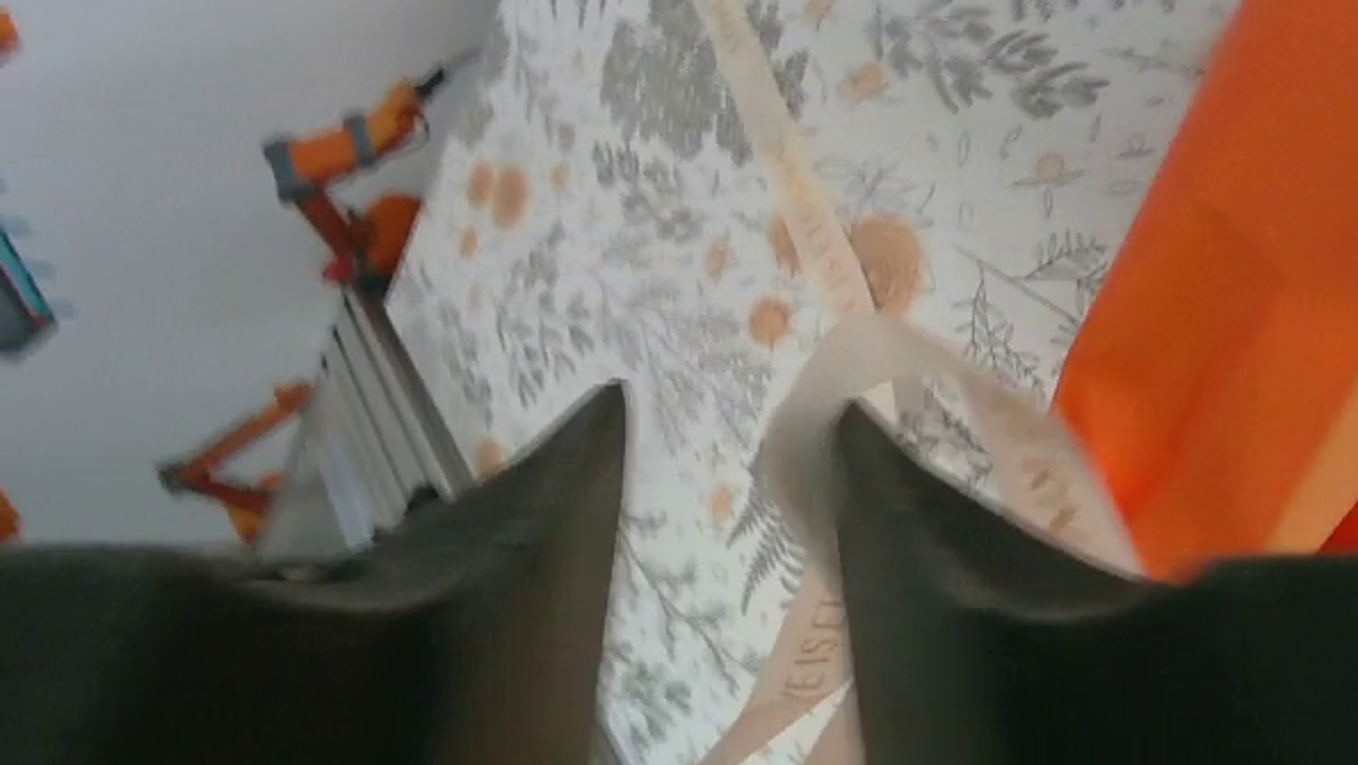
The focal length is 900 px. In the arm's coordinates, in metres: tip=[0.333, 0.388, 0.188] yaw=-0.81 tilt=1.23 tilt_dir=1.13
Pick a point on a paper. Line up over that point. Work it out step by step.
Paper: pixel (1279, 206)
Where the gripper would land: (1059, 436)
Gap right in the image: about 0.059 m
Gap up in the image: about 0.046 m
Image right, in the arm's axes = (cos(yaw), sin(yaw)) = (cos(-0.81), sin(-0.81)) = (0.689, -0.724)
Image up, in the arm's axes = (-sin(yaw), cos(yaw)) = (0.724, 0.689)
Move = gap right * image right + gap up * image up = 0.059 * (0.689, -0.724) + 0.046 * (0.724, 0.689) = (0.074, -0.011) m
Goal = tip + move = (0.333, 0.388) + (0.074, -0.011) = (0.407, 0.377) m
Length of the move = sqrt(0.074^2 + (-0.011)^2) = 0.075 m
Already lined up (within 0.02 m)? 0.075 >= 0.02, so no
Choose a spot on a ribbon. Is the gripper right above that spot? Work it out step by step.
Ribbon: pixel (788, 186)
Where the gripper would land: (1059, 436)
Gap right in the image: about -0.136 m
Gap up in the image: about 0.113 m
Image right, in the arm's axes = (cos(yaw), sin(yaw)) = (cos(-0.81), sin(-0.81)) = (0.689, -0.724)
Image up, in the arm's axes = (-sin(yaw), cos(yaw)) = (0.724, 0.689)
Move = gap right * image right + gap up * image up = -0.136 * (0.689, -0.724) + 0.113 * (0.724, 0.689) = (-0.012, 0.176) m
Goal = tip + move = (0.333, 0.388) + (-0.012, 0.176) = (0.321, 0.564) m
Length of the move = sqrt((-0.012)^2 + 0.176^2) = 0.176 m
Lined up (within 0.02 m)? 0.176 >= 0.02, so no
